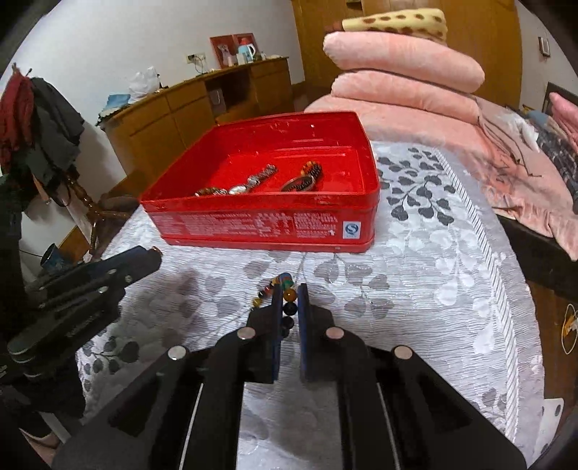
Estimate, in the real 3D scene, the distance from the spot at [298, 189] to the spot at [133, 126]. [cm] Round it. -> About 147 centimetres.
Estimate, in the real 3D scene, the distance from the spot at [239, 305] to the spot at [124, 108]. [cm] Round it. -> About 166 centimetres.
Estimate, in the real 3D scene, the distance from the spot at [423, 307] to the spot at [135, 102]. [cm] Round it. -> About 184 centimetres.
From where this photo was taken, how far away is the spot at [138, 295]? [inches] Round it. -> About 8 inches.
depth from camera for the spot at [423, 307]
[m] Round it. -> About 0.15 metres.
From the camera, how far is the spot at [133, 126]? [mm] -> About 1054 millimetres.
